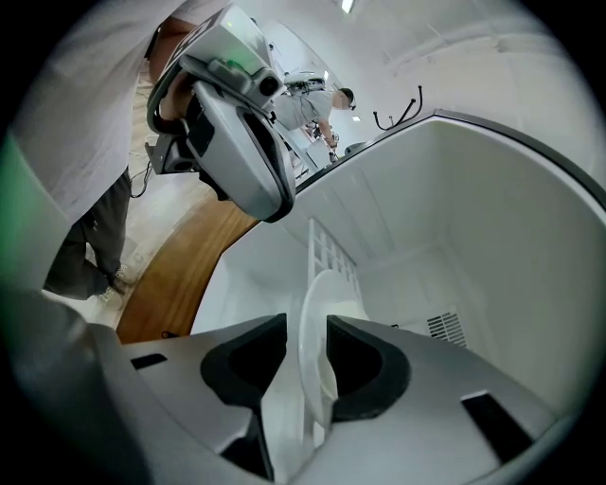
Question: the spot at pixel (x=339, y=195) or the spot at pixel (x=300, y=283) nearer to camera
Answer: spot at pixel (x=339, y=195)

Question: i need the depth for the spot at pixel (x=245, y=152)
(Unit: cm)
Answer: 6.5

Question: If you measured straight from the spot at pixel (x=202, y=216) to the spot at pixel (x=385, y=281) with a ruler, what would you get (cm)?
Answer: 48.4

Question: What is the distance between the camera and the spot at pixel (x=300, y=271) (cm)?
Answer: 29.7

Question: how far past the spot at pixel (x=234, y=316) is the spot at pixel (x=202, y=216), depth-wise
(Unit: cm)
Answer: 9.8

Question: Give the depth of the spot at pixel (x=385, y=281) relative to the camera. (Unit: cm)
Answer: 25.1

